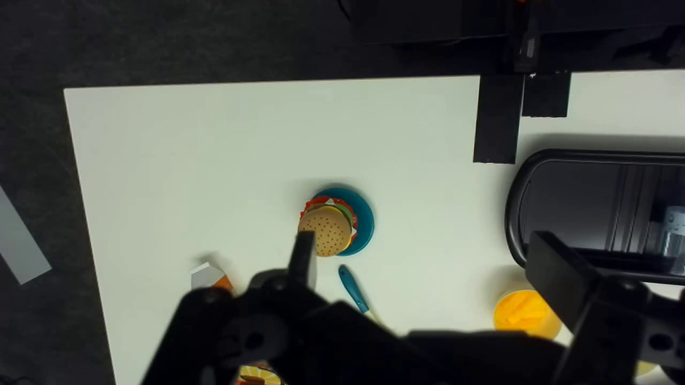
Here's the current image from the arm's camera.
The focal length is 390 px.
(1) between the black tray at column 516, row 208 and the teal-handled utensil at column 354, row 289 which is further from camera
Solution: The teal-handled utensil.
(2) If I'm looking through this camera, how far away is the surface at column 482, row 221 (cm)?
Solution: 51.8 centimetres.
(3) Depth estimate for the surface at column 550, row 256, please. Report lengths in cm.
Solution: 14.2 centimetres.
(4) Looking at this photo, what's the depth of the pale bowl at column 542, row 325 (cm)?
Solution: 51.2 centimetres.
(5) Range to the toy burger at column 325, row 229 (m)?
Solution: 0.497 metres.
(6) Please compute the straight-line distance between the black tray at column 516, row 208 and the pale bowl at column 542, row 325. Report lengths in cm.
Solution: 16.6 centimetres.
